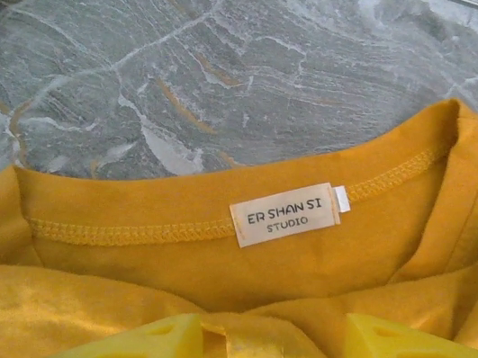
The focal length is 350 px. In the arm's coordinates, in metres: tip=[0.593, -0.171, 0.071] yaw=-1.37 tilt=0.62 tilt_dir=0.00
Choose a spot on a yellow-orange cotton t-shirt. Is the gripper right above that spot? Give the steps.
Yellow-orange cotton t-shirt: at (439, 249)
Going straight down, the gripper lands at: (262, 319)
Gap right in the picture ≈ 0.072 m
Gap up in the picture ≈ 0.023 m
Picture right, in the arm's axes = (cos(yaw), sin(yaw)) = (cos(-1.37), sin(-1.37)) = (0.199, -0.980)
Picture up, in the arm's axes = (-sin(yaw), cos(yaw)) = (0.980, 0.199)
Move = gap right × picture right + gap up × picture up = 0.072 × (0.199, -0.980) + 0.023 × (0.980, 0.199) = (0.037, -0.066) m
New position = tip + move = (0.593, -0.171) + (0.037, -0.066) = (0.630, -0.237) m
Length of the move = √(0.037² + (-0.066)²) = 0.076 m
Lined up (within 0.02 m)? 0.076 ≥ 0.02, so no
